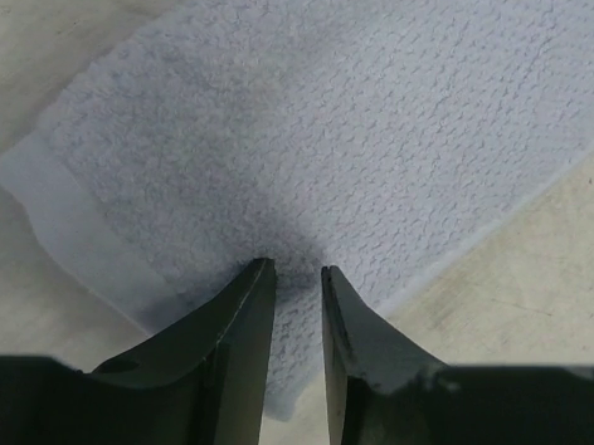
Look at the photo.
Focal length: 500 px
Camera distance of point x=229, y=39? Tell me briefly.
Depth: 123mm.
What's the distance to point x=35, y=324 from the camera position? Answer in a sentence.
The depth is 131mm.
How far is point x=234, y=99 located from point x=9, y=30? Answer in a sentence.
It's about 51mm.
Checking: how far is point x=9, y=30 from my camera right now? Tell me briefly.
About 106mm from the camera.
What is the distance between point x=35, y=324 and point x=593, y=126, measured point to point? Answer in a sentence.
It's about 203mm.
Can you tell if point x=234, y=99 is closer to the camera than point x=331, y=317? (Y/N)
N
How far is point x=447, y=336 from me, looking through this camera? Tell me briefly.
Depth: 202mm.
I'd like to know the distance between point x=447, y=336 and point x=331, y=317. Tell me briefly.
Around 113mm, point to point.
